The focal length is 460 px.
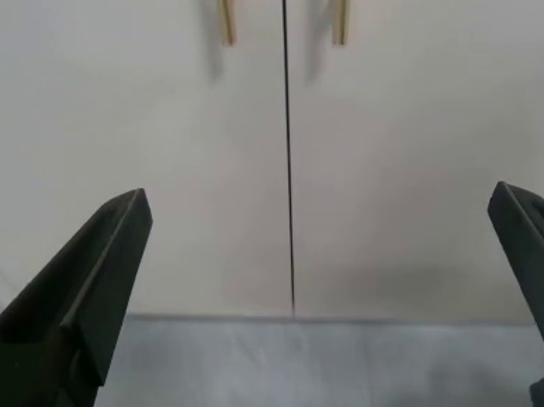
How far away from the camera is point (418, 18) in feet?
1.142

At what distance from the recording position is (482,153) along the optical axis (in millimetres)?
445

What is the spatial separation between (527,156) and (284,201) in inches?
10.00

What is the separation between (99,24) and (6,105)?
135mm

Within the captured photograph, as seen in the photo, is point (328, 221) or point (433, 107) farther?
point (328, 221)

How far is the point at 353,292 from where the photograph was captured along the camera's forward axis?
654 mm

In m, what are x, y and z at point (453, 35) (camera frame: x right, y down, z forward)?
(0.143, -0.132, 0.356)

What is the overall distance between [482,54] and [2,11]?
0.380 metres

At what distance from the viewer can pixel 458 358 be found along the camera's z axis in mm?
779

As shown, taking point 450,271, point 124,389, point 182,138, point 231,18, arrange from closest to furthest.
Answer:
1. point 231,18
2. point 182,138
3. point 450,271
4. point 124,389

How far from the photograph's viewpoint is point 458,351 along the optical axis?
787 mm

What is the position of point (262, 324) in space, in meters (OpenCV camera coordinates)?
(-0.017, 0.228, 0.851)

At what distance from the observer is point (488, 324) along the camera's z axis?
818 mm

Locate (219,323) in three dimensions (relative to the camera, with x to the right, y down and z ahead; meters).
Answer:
(-0.096, 0.226, 0.856)

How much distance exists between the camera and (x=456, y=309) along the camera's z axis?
0.676 meters

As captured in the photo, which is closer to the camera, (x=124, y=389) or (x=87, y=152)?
(x=87, y=152)

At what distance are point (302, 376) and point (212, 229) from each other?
374 mm

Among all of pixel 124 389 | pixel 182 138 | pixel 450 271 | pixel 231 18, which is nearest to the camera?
pixel 231 18

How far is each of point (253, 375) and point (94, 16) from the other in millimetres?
624

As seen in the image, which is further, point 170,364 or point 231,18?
point 170,364

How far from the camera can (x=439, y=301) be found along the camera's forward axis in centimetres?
66.1

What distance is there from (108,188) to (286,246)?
219mm

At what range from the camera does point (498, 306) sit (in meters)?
0.668
